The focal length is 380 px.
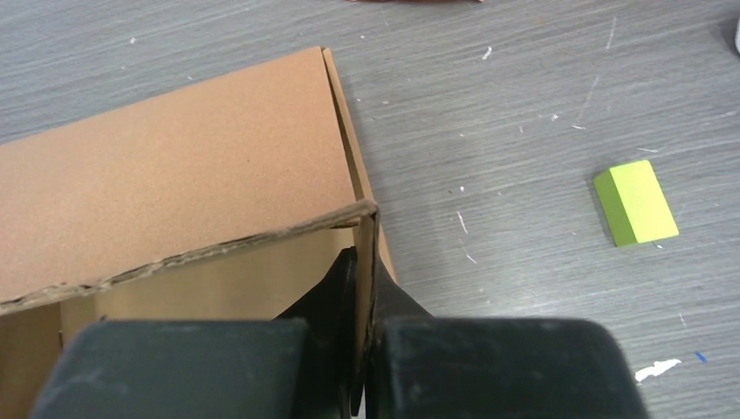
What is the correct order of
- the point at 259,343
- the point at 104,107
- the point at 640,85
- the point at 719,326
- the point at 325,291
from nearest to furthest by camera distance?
the point at 259,343, the point at 325,291, the point at 719,326, the point at 640,85, the point at 104,107

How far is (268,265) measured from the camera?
0.909 ft

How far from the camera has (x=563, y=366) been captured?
31 millimetres

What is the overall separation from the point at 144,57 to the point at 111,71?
0.034 meters

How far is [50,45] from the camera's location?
0.359m

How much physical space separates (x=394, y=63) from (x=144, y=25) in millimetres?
240

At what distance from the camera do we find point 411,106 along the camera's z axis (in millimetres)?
294

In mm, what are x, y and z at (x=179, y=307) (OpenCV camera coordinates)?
(-139, 70, 281)

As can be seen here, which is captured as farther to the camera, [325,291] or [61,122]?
[61,122]

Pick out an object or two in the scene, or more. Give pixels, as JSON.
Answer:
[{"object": "paper box", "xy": [174, 182]}]

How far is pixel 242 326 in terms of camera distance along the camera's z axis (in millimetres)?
34

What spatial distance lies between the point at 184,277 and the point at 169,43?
21.4 cm

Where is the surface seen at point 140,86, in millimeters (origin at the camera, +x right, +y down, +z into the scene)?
(-200, -114, 334)

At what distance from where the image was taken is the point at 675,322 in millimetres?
238

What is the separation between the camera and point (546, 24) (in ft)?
0.959

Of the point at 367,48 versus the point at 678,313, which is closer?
the point at 678,313

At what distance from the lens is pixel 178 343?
33 mm

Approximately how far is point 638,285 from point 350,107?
0.239 m
